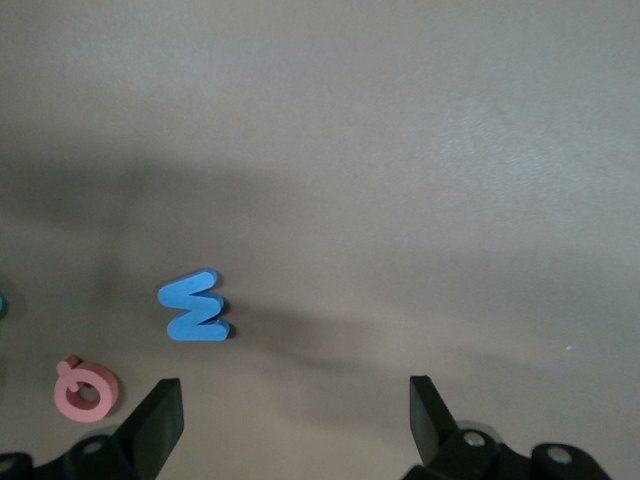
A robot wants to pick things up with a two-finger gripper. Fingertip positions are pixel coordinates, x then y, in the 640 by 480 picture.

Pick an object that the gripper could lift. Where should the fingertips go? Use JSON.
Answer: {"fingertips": [[148, 314], [243, 298]]}

